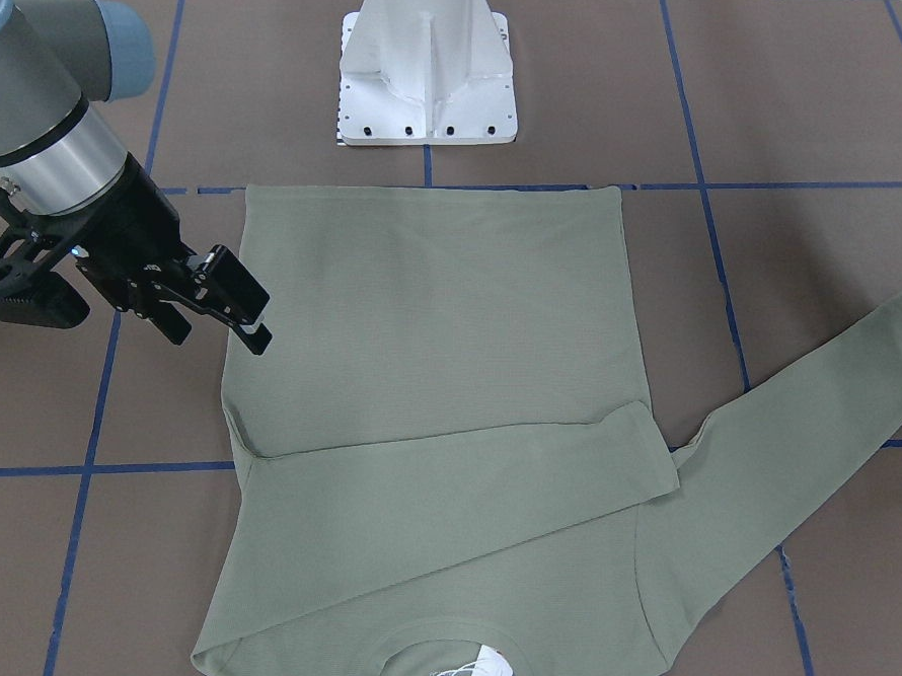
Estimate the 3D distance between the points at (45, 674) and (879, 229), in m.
1.185
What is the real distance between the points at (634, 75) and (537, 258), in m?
0.393
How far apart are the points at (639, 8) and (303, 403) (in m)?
0.873
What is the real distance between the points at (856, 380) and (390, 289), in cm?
61.4
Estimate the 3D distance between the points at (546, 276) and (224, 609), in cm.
55.9
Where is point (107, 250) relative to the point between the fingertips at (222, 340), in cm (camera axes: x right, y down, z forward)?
-2.9, -5.5, -12.9
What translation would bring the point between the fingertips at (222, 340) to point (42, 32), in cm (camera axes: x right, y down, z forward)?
-8.9, -21.3, -10.3
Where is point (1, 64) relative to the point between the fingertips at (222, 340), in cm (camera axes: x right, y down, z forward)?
-4.3, -14.4, -21.2
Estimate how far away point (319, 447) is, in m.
0.834
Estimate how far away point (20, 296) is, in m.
0.419
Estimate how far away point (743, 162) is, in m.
1.054
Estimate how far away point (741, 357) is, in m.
0.914
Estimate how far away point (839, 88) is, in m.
1.123
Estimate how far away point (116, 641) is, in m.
0.734
